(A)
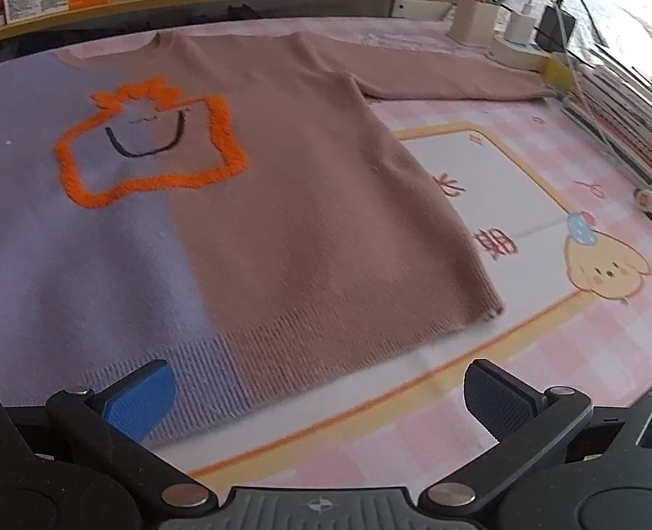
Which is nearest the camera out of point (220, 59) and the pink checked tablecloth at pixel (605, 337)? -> The pink checked tablecloth at pixel (605, 337)
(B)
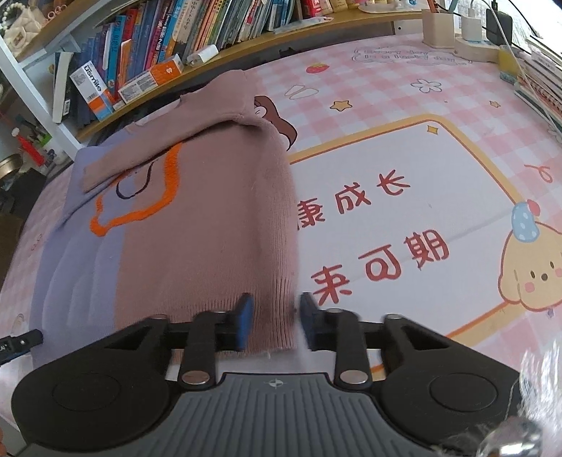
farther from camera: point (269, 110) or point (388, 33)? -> Point (388, 33)
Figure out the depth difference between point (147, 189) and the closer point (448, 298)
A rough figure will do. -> Approximately 14 centimetres
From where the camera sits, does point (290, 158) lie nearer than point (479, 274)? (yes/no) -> No
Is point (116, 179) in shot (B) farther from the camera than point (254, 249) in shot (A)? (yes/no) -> Yes
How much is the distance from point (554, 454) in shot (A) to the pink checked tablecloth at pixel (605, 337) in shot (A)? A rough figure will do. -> Approximately 24 centimetres
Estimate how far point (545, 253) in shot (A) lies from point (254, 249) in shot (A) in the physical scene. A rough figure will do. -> Approximately 20 centimetres
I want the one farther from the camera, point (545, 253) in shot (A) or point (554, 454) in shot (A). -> Point (545, 253) in shot (A)
